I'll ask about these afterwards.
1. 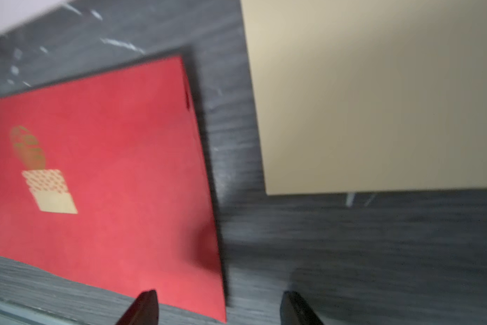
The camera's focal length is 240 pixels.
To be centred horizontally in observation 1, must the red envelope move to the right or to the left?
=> Right
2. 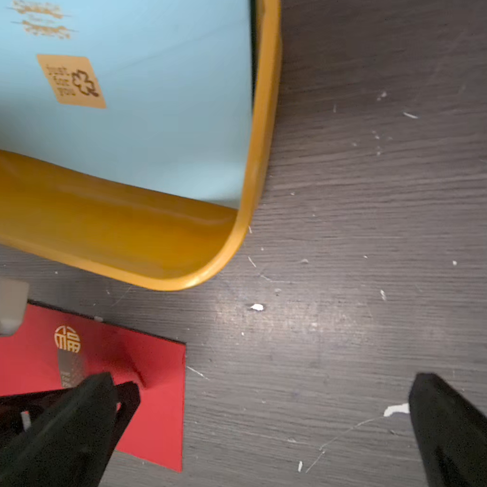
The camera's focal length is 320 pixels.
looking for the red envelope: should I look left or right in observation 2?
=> Left
